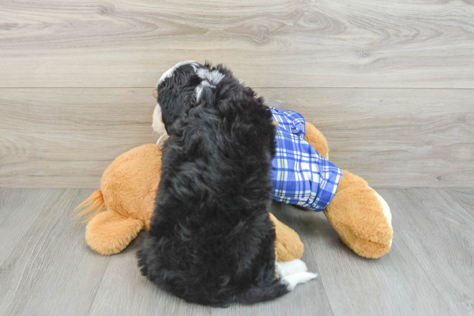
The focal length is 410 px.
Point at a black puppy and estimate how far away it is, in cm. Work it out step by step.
Pixel: (214, 192)
Edges: (202, 65), (225, 305)
Apparent span = √((225 − 202)² + (305 − 65)²) = 241 px
Physical span ≈ 32.8 cm
Depth = focal length × physical span / apparent span = 410 × 32.8 / 241 = 55.8 cm
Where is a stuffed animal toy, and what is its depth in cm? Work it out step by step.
Pixel: (306, 192)
Edges: (79, 207), (378, 195)
Apparent span = √((378 − 79)² + (207 − 195)²) = 299 px
Physical span ≈ 47.6 cm
Depth = focal length × physical span / apparent span = 410 × 47.6 / 299 = 65.3 cm
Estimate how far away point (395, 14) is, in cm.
73.2
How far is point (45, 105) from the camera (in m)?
0.791
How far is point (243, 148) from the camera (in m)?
0.560
